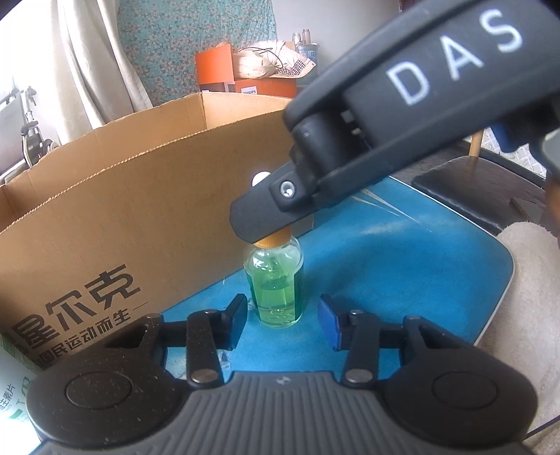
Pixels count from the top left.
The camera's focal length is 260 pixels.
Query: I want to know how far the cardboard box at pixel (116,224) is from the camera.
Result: That's 0.12 m.
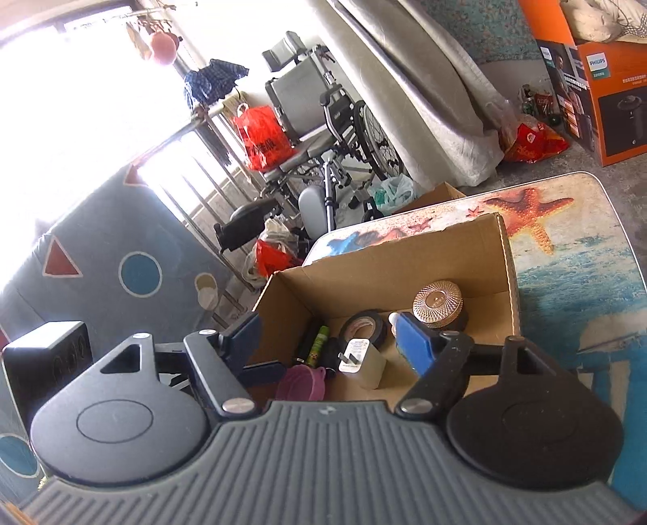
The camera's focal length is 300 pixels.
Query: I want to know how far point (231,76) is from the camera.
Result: That's 1.35 m.
